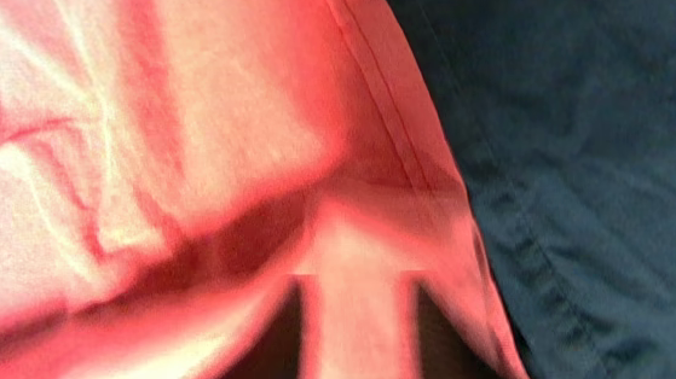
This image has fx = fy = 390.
Relative to the end effector, the orange fabric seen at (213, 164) falls on the left.
The sideways and vertical offset from the gripper's axis to the cloth seen at (579, 40) is 7 centimeters right and 5 centimeters up.
The distance from the camera to the orange fabric is 16 centimeters.
To be level with the cloth seen at (579, 40), the gripper must still advance 6 centimeters.
